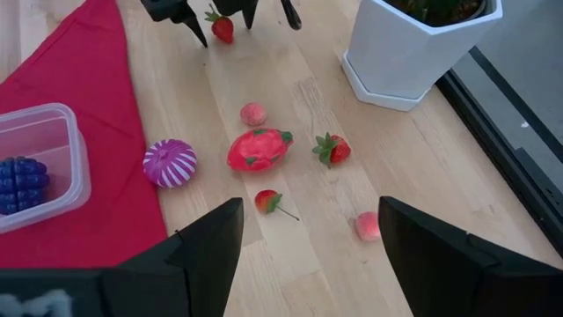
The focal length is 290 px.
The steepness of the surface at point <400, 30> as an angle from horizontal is 85 deg.
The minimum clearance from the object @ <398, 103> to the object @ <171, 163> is 22.0 cm.
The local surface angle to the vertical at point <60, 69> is 89 deg.
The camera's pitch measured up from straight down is 24 deg.
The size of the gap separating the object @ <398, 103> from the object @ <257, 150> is 11.8 cm.
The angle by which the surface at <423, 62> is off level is 82 deg.
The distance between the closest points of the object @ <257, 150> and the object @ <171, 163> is 3.5 cm.
